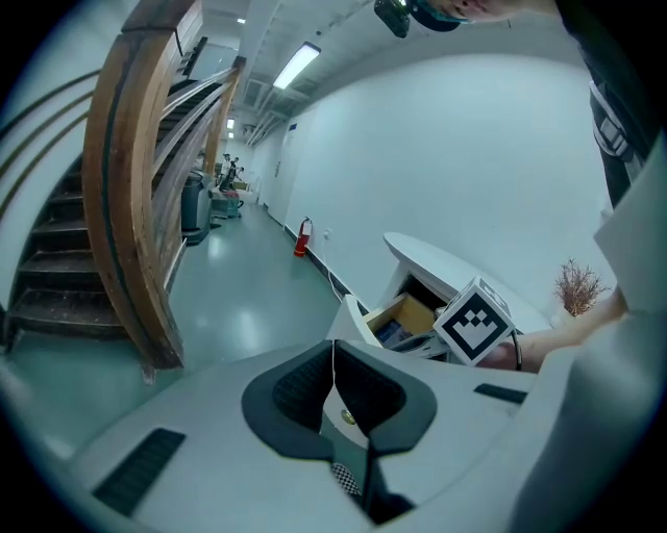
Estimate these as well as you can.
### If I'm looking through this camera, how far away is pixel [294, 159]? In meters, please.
Somewhere near 2.411 meters.

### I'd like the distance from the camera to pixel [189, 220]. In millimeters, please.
1256 millimeters, roughly.

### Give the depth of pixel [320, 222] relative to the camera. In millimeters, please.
Approximately 1780 millimeters.

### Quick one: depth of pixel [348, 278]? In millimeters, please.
It's 1425 millimeters away.

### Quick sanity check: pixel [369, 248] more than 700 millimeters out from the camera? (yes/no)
yes

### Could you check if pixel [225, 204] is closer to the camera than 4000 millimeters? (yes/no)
yes

